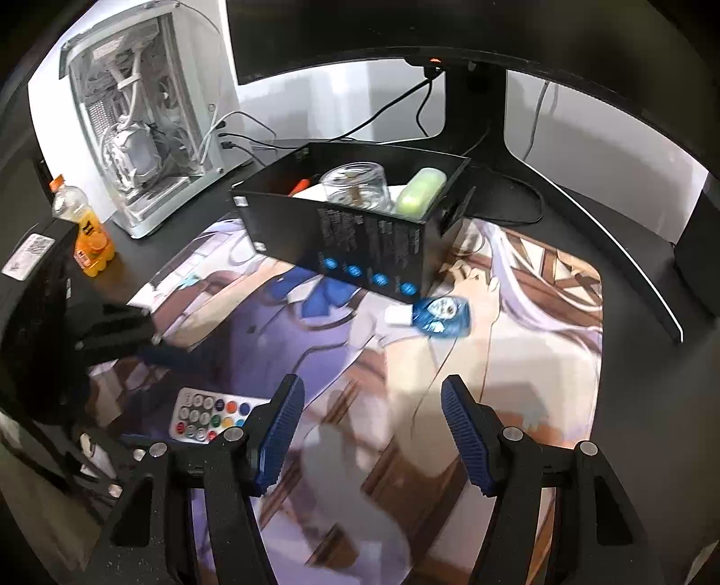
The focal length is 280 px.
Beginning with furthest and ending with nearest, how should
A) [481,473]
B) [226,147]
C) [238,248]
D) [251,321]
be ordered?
1. [226,147]
2. [238,248]
3. [251,321]
4. [481,473]

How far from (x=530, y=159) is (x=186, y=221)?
621 mm

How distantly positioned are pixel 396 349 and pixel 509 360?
7.5cm

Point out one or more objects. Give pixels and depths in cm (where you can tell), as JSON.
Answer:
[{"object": "remote", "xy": [212, 415], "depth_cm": 15.3}, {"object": "orange-capped bottle", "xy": [302, 184]}, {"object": "monitor stand", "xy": [473, 113], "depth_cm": 29.1}, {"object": "black box", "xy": [360, 243], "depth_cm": 17.3}, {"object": "white computer case", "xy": [135, 134]}, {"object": "small blue bottle", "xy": [440, 315], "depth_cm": 16.8}]

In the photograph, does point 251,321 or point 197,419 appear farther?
point 251,321

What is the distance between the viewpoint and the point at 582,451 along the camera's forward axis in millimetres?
58

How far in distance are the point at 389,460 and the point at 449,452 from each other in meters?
0.03

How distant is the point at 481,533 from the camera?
0.10m

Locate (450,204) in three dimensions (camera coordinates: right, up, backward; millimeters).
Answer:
(52, 72, -172)

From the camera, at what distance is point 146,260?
0.29 metres

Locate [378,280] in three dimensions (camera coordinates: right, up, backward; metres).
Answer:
(0.004, 0.022, -0.192)

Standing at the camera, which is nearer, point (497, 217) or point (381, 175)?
point (381, 175)

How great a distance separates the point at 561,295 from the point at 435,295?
11.1cm

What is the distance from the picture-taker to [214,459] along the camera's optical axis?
0.199ft

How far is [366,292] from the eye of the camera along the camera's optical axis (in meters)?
0.21

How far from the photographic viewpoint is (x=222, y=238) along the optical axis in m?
0.28

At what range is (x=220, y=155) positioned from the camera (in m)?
0.38

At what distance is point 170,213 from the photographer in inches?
13.75
